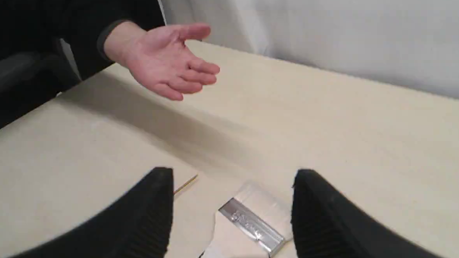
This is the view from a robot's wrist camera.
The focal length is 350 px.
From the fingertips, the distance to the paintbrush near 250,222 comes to 14 inches.
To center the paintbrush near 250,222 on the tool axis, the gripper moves 1 inch right and 9 inches down.
